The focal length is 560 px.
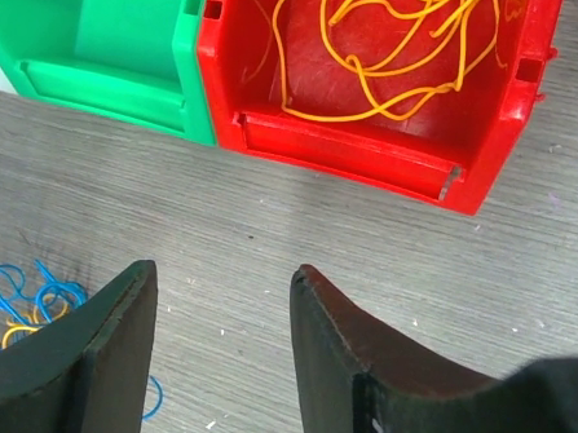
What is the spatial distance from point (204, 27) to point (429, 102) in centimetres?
11.1

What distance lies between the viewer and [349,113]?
0.275 meters

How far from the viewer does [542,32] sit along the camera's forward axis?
0.186 m

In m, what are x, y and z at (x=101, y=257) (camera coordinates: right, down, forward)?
(-0.114, 0.025, 0.329)

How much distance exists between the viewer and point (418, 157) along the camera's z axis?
0.762 ft

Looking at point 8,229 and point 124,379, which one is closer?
point 124,379

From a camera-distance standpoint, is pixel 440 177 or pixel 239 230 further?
pixel 239 230

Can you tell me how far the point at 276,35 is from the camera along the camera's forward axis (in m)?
0.267

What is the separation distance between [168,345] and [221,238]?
7.5 cm

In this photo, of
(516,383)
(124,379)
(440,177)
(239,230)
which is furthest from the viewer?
(239,230)

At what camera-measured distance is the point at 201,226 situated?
1.015 feet

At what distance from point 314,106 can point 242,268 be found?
95 millimetres

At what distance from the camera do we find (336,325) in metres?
0.099

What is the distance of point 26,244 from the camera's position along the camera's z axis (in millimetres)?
342

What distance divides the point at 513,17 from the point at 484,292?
0.423ft

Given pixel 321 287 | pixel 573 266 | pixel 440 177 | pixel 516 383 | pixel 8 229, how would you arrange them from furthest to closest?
pixel 8 229, pixel 573 266, pixel 440 177, pixel 321 287, pixel 516 383

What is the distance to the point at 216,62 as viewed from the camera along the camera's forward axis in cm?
21.4

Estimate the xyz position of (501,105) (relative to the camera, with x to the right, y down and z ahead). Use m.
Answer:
(0.070, -0.037, 0.193)

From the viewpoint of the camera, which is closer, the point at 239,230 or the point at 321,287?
the point at 321,287

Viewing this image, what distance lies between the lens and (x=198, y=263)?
1.027 feet

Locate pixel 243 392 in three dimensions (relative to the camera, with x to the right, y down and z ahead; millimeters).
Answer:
(-26, 99, 317)

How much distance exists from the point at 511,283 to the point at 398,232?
0.184ft
